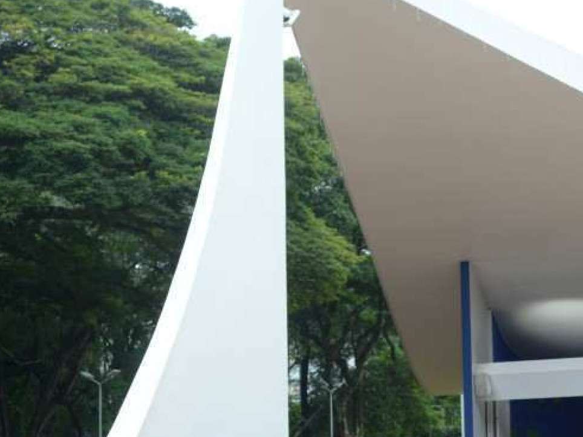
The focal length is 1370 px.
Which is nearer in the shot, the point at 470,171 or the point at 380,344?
the point at 470,171

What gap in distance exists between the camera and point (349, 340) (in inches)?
1355

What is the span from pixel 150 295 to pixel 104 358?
44.1 ft

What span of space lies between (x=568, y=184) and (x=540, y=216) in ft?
4.41

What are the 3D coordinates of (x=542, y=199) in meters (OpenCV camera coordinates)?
(3.57, -0.27, 19.48)

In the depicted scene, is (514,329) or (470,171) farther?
(514,329)

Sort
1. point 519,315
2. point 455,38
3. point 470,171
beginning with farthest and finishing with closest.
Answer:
point 519,315
point 470,171
point 455,38

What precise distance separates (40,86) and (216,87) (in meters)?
3.78

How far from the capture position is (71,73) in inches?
795

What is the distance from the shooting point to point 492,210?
2022 cm

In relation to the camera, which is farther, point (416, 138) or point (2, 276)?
point (2, 276)

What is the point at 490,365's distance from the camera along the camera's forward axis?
21874 mm

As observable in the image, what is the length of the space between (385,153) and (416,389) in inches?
799

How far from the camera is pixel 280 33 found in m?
14.5

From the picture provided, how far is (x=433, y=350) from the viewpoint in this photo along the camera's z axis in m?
26.5

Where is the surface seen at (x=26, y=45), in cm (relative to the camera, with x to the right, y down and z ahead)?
(-397, -259, 2077)

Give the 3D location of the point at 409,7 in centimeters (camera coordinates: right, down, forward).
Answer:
(134, -239, 1566)

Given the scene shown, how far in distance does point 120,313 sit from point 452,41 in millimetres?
11137

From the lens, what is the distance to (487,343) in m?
23.0

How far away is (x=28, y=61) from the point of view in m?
20.5

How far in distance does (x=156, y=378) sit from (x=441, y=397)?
3692cm

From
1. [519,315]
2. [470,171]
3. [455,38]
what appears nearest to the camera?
[455,38]

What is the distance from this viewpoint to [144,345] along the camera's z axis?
35.0 meters
